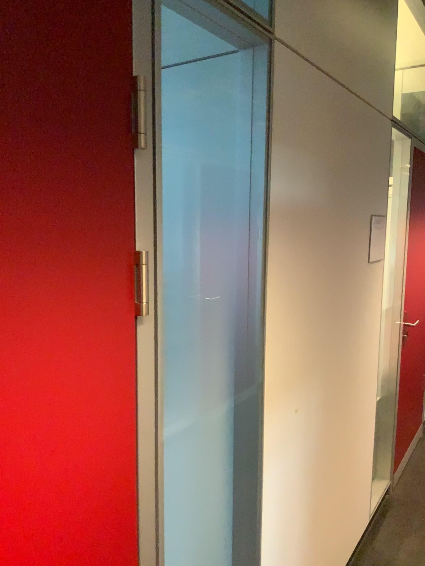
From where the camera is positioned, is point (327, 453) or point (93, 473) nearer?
point (93, 473)

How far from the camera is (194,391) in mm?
1562

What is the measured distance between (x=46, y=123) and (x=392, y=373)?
2.67 m

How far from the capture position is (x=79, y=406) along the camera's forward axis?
2.56 ft

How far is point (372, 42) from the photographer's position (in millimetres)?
1962

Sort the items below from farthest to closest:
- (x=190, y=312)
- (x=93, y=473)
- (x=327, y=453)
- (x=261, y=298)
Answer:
(x=327, y=453)
(x=190, y=312)
(x=261, y=298)
(x=93, y=473)

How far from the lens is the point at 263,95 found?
4.05 ft

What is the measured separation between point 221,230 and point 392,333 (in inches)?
72.9

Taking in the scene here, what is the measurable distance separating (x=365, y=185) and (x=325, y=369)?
0.82 metres

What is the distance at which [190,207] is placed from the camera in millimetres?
1493

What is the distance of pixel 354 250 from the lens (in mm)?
1981

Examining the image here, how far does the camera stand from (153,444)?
0.94 m

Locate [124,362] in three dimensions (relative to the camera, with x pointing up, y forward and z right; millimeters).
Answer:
(-157, 863, -161)

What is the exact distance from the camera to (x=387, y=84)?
88.4 inches

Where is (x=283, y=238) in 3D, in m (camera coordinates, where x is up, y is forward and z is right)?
(0.11, 1.39, 0.21)

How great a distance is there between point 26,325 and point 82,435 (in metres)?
0.23

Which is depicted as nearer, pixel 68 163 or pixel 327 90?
pixel 68 163

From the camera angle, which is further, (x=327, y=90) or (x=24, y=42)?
(x=327, y=90)

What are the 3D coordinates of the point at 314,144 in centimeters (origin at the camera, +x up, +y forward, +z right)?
(43, 153, 33)

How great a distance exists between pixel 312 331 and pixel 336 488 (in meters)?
0.85

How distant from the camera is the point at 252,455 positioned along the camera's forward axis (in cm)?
136

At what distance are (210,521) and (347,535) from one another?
1.04 metres

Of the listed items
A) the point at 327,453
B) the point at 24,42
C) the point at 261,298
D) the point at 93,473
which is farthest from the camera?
the point at 327,453
